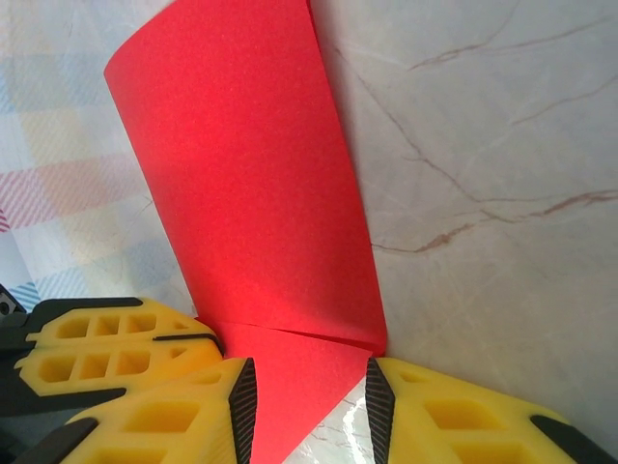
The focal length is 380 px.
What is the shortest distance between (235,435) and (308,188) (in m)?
0.06

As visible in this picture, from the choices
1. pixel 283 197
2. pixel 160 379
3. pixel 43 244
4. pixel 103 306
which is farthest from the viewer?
pixel 43 244

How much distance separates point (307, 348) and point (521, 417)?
0.202ft

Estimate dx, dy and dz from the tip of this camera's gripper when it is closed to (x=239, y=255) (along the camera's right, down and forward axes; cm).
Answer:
(-2.2, -2.8, 2.8)

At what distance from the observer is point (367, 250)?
0.277 feet

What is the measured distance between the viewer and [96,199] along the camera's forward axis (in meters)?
0.21

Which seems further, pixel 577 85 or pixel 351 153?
pixel 351 153

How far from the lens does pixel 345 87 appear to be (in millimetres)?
74

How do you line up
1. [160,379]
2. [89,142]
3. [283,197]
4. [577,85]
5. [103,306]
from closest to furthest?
[577,85]
[283,197]
[160,379]
[103,306]
[89,142]

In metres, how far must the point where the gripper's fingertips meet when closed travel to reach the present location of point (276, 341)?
0.03

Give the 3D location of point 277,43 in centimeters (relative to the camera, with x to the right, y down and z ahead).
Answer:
(-0.6, -4.1, 8.2)

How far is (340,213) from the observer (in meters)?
0.09

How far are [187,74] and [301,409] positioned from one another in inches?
4.31

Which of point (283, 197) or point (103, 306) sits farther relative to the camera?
point (103, 306)

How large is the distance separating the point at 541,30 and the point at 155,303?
0.15 metres

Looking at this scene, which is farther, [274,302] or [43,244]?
[43,244]

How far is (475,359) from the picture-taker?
7.4cm

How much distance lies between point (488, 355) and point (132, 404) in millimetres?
66

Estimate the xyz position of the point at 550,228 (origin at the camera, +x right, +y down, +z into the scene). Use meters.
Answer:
(0.037, -0.001, 0.057)

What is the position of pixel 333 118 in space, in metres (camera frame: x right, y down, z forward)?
(0.006, -0.024, 0.079)

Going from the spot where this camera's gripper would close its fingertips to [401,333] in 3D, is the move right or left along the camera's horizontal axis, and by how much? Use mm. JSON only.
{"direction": "right", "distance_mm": 20}

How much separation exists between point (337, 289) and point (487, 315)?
36mm

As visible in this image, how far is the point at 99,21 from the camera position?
0.452 feet

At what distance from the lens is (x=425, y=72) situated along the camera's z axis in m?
0.06

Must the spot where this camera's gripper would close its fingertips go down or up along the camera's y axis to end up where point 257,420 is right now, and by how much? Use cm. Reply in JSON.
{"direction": "down", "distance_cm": 3.8}

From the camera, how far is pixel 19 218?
45.3 cm

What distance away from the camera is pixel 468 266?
0.225 feet
